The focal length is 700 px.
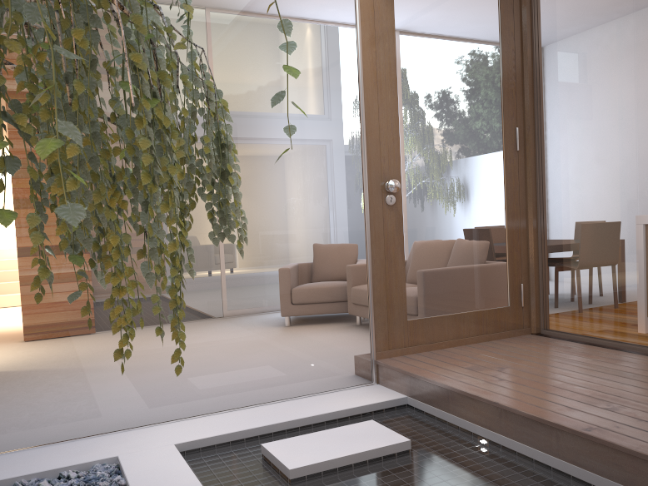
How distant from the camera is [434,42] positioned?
13.5ft

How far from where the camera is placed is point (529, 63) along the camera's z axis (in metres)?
4.28

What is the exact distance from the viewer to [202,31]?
3.70 m

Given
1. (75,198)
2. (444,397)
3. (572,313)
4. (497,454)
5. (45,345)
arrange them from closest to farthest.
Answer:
(75,198), (497,454), (444,397), (45,345), (572,313)

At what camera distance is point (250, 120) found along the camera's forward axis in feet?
12.4

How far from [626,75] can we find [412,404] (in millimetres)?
2064

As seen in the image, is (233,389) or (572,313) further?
(572,313)

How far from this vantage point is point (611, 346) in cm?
379

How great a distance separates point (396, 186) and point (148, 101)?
2793 mm

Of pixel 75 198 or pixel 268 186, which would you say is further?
pixel 268 186

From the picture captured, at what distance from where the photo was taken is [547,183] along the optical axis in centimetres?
421

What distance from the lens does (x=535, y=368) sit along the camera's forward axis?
3354mm

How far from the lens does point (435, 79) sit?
4117mm

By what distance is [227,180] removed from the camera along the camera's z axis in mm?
1673

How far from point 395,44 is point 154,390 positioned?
2178mm

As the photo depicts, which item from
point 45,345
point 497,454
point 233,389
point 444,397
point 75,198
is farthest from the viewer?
point 233,389

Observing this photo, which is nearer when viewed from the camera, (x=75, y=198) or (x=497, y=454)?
(x=75, y=198)

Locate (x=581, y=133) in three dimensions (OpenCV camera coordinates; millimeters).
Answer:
(1456, -648, 3880)

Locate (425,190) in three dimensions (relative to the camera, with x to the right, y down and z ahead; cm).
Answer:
(57, -31, 410)

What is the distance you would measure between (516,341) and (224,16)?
7.88 feet

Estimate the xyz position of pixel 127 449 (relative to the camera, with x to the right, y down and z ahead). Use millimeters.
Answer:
(-780, 880, 3282)

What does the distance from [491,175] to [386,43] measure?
100 centimetres

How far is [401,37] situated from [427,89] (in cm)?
32
